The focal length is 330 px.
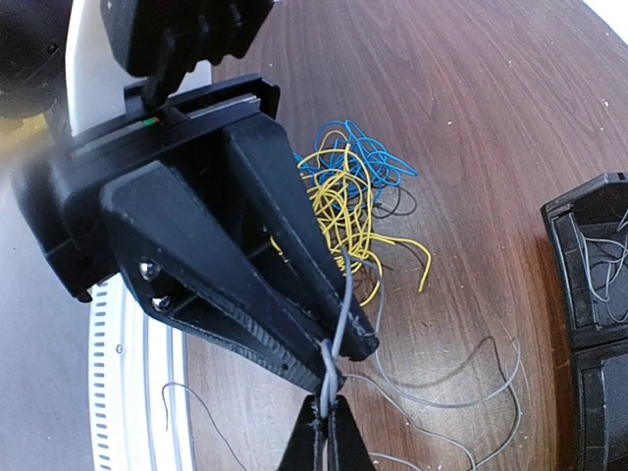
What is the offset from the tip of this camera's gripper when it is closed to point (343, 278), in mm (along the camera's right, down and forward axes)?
(6, -41, 7)

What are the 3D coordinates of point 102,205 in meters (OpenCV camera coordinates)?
(-0.052, -0.007, 0.068)

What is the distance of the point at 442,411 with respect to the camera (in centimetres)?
21.7

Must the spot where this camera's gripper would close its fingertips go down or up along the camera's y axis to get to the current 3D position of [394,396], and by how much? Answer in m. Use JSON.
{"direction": "down", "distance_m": 0.070}

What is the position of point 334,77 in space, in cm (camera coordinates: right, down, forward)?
(1.8, -19.0, 37.4)

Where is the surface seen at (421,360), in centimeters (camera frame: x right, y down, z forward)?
(7.9, 9.8, 23.6)

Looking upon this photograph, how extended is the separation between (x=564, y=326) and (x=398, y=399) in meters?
0.153

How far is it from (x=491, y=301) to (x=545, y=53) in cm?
36.4

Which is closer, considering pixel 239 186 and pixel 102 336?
pixel 239 186

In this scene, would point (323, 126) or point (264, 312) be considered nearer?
point (264, 312)

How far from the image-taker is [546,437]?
0.187 m

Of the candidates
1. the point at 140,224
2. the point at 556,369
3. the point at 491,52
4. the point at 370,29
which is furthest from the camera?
the point at 370,29

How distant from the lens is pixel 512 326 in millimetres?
230

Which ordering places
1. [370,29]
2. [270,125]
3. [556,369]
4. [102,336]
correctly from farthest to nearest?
[370,29] → [102,336] → [556,369] → [270,125]

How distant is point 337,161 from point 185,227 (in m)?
0.241

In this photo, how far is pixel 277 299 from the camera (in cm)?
8.2

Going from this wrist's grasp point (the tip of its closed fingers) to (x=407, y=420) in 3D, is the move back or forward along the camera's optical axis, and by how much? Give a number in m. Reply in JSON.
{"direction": "forward", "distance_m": 0.127}

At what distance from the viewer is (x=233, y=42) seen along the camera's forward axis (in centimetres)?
6.8

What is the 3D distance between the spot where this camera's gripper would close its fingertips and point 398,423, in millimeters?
167

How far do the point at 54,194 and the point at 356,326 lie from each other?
3.58 inches

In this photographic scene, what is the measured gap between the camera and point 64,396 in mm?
267

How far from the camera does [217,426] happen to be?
240mm

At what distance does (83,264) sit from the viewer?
0.088 meters

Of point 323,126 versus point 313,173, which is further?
point 323,126

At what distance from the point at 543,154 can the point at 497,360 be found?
8.32 inches

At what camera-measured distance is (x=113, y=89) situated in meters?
0.078

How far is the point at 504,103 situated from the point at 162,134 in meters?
0.364
